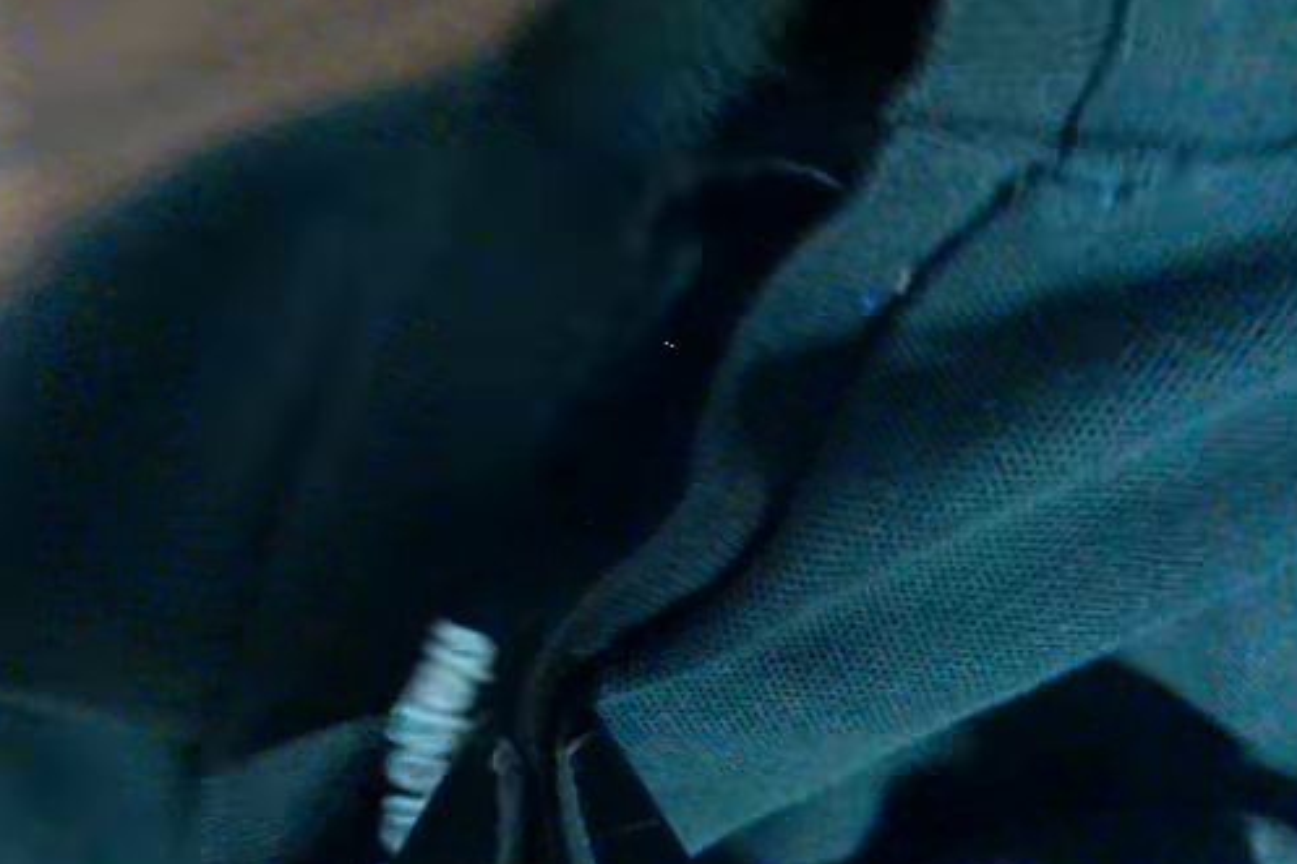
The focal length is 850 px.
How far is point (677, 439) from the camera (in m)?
0.107
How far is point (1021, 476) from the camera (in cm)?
10.0
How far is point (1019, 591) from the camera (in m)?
0.106
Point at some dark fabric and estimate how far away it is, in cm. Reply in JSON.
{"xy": [953, 426], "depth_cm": 10.1}
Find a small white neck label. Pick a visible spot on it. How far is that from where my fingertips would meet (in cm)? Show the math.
Where the fingertips would meet: pixel (533, 752), depth: about 9.5 cm
Small white neck label: pixel (437, 721), depth: about 10.5 cm
Forward = object depth - fingertip depth = 10.5 - 9.5 = 1.0 cm
Right of the fingertips: about -1.2 cm
Down from the fingertips: about 0.0 cm
Total distance = sqrt(forward^2 + right^2 + down^2) = sqrt(1.0^2 + (-1.2)^2 + 0.0^2) = 1.6 cm
